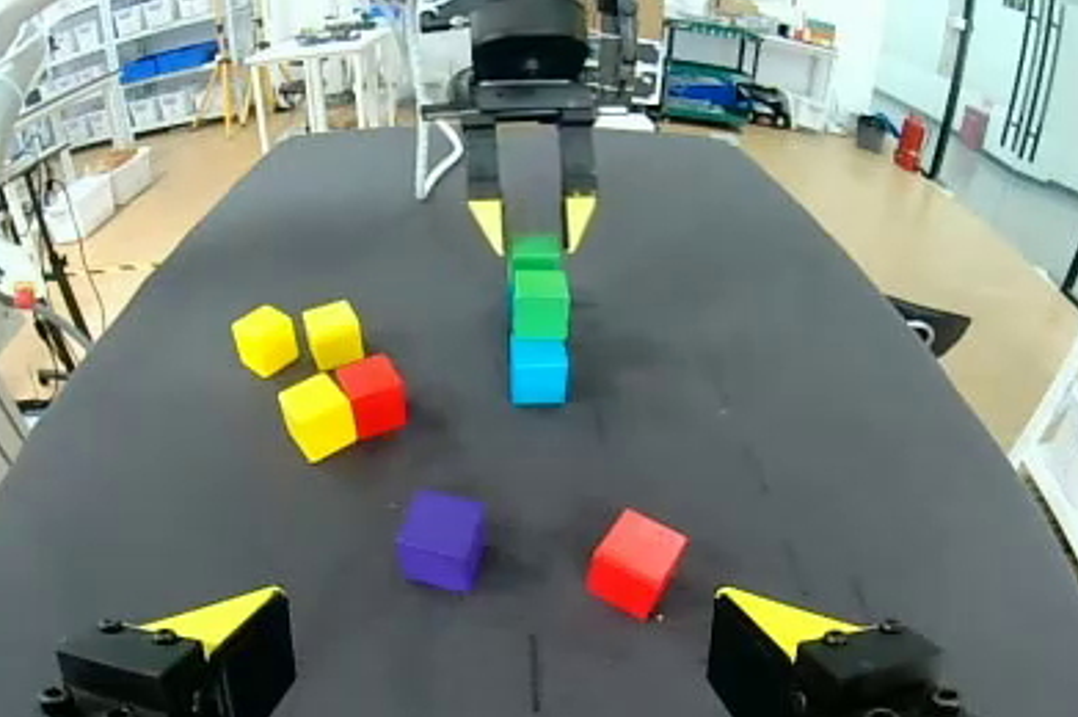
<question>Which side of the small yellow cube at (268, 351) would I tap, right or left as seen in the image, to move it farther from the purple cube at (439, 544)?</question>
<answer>right</answer>
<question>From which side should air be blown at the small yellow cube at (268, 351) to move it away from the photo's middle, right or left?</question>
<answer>right</answer>
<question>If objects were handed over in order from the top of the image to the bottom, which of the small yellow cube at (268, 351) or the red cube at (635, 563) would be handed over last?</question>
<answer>the red cube</answer>
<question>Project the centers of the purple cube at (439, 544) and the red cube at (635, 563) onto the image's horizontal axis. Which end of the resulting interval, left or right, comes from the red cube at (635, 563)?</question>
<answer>right</answer>
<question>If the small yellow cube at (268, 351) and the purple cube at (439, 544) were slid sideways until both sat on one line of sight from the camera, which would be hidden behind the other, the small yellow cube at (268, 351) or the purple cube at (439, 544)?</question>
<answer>the small yellow cube</answer>
